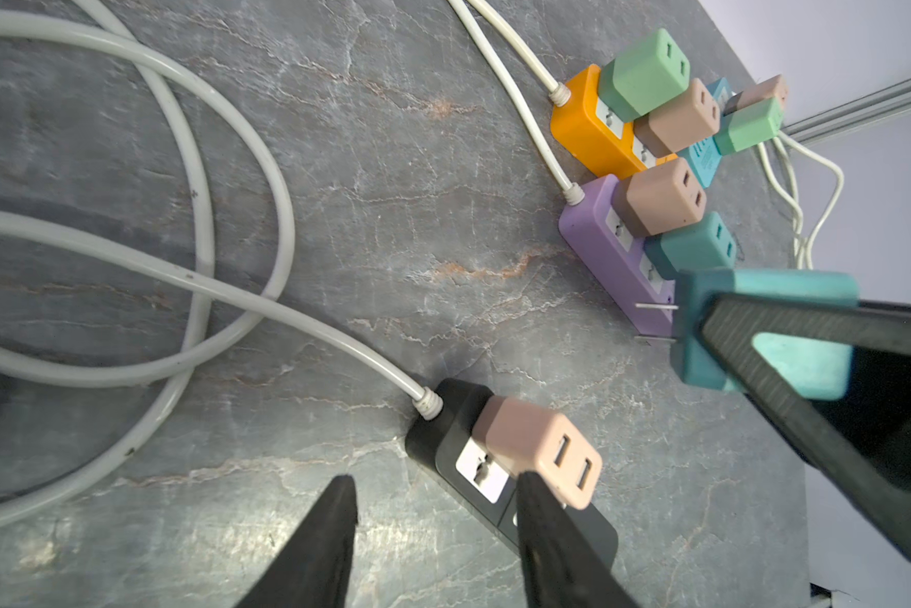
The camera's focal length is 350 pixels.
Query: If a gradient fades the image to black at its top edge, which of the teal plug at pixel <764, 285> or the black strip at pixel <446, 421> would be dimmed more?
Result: the teal plug
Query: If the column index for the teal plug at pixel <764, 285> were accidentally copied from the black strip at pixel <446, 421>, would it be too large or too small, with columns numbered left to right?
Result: too small
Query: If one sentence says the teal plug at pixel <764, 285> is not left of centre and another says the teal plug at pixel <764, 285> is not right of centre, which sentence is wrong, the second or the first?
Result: the second
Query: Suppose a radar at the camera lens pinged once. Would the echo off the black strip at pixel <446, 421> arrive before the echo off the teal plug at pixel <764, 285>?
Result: no
